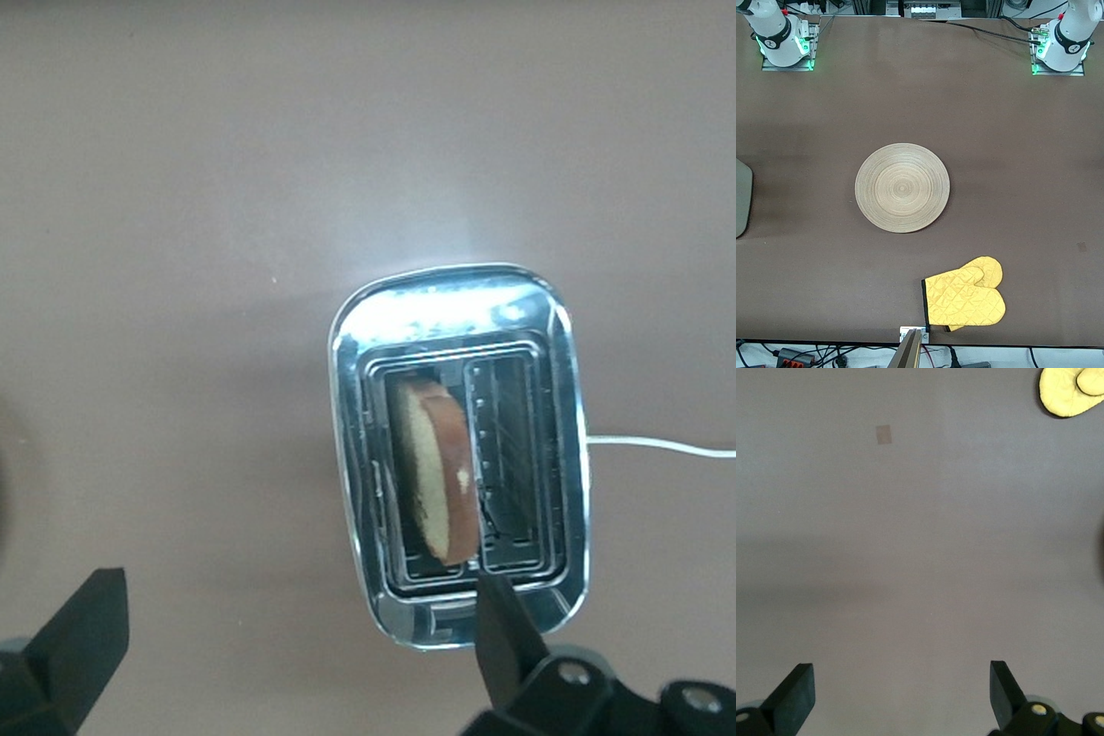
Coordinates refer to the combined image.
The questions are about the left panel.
Range to pixel [15, 553]?
Seen from the camera, pixel [15, 553] lies at a depth of 57.0cm.
How far back is pixel [250, 653] relative to the toaster near [459, 299], as seen by the camera?
The front-to-back separation from the toaster near [459, 299] back to pixel [250, 653] is 22.0cm.
What's the depth of the bread near [443, 470] in this frame?
The range from the camera to the bread near [443, 470] is 32.4cm.
